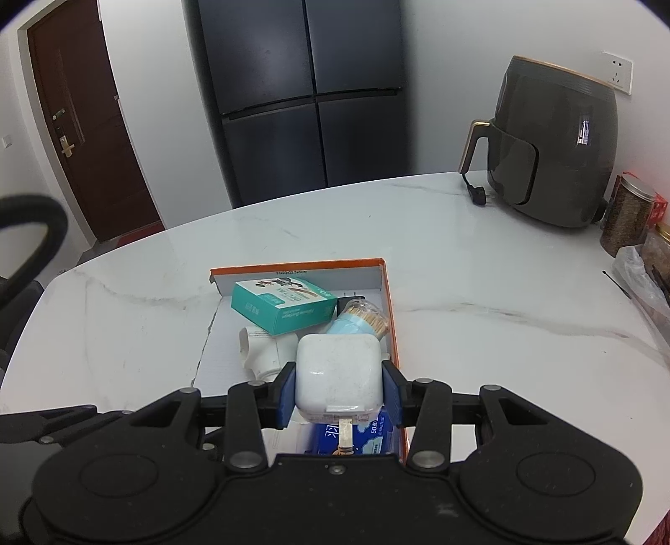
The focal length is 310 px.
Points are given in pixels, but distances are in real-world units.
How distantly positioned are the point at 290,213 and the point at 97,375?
437 mm

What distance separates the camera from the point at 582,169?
14.61 inches

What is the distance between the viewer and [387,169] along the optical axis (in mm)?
1413

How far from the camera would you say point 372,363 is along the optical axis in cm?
12.9

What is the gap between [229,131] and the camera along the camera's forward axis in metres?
1.12

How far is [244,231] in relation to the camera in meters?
0.55

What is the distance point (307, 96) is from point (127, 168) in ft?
5.01

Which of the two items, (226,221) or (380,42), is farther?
(380,42)

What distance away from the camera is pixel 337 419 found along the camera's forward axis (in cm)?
12.1

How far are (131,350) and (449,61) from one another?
1252 millimetres

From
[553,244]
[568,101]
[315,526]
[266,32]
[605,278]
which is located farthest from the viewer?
[266,32]

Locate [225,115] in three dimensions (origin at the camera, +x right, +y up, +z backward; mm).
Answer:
(-462, 741, -1078)

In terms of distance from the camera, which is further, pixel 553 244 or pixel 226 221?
pixel 226 221

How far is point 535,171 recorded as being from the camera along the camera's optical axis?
1.369 ft

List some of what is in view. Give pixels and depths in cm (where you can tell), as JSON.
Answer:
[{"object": "dark fridge", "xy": [302, 97], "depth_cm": 109.9}, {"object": "brown door", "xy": [80, 126]}, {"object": "white charger", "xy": [339, 377], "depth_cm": 12.6}]

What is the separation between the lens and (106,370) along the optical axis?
0.35 metres

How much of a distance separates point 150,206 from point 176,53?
4.803 ft

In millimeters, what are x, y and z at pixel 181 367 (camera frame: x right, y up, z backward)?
(-192, -87, -345)
